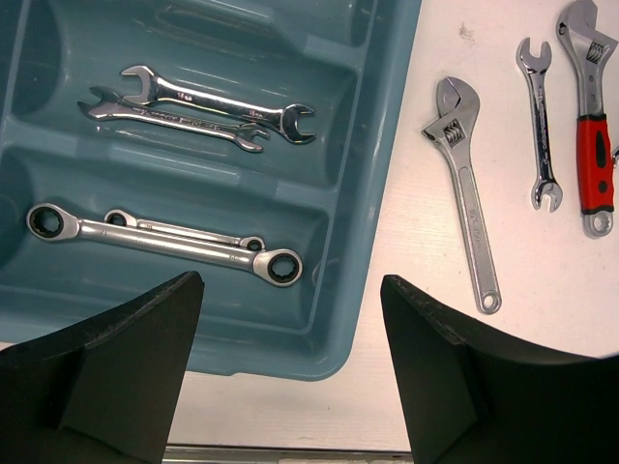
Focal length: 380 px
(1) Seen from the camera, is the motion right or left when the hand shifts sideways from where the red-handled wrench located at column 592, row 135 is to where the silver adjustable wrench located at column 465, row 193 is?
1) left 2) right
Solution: 1
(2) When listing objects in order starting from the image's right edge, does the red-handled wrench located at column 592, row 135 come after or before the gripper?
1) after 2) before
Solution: 2
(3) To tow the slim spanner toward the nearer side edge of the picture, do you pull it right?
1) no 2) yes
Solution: 2
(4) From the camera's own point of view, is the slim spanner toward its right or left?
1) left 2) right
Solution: 2
